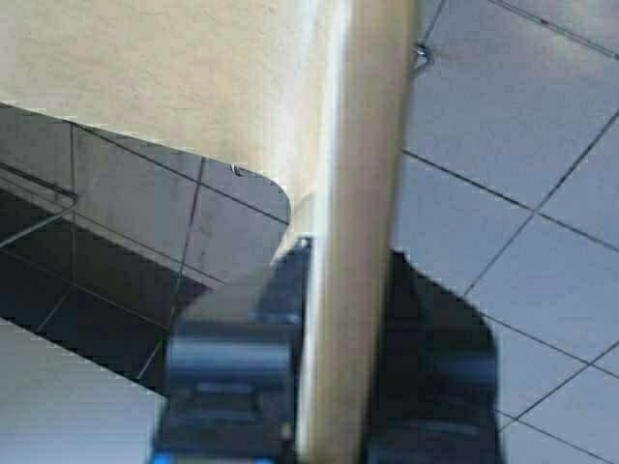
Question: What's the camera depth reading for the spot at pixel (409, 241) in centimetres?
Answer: 114.5

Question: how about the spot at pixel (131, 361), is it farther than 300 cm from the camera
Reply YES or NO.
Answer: NO

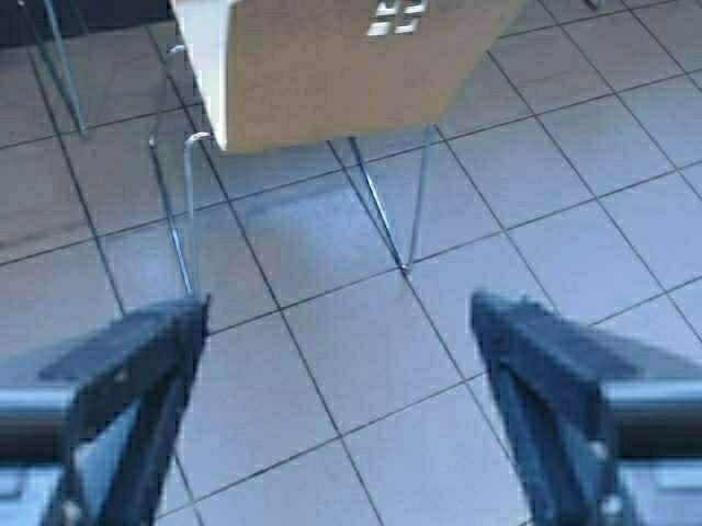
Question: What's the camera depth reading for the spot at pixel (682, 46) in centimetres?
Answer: 201.4

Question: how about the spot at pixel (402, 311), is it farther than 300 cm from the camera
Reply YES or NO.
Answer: NO

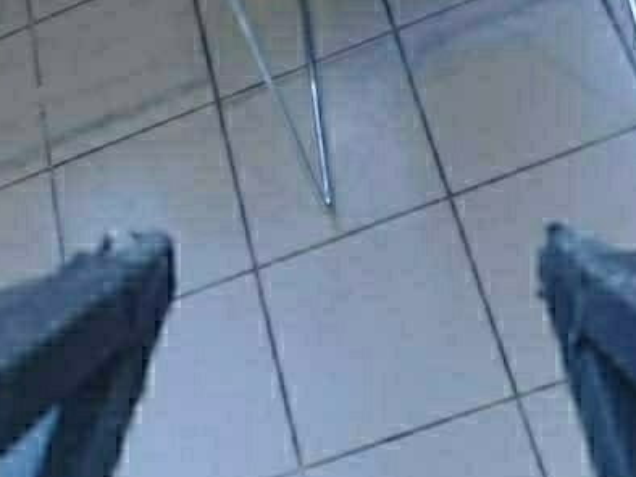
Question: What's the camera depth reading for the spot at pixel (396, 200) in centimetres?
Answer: 140.0

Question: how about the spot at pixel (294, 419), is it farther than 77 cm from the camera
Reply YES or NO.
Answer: YES

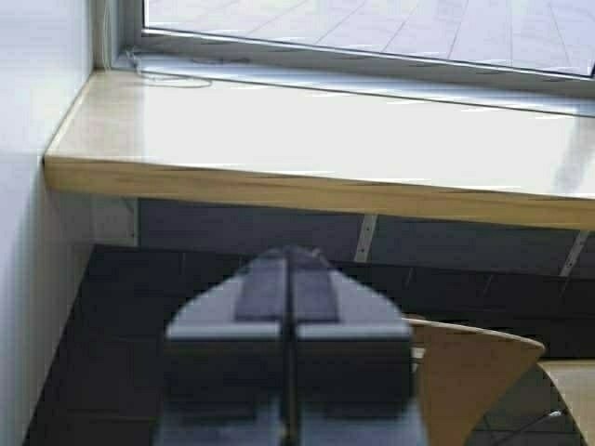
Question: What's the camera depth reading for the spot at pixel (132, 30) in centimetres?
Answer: 184.4

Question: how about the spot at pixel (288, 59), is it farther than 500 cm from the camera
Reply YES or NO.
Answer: NO

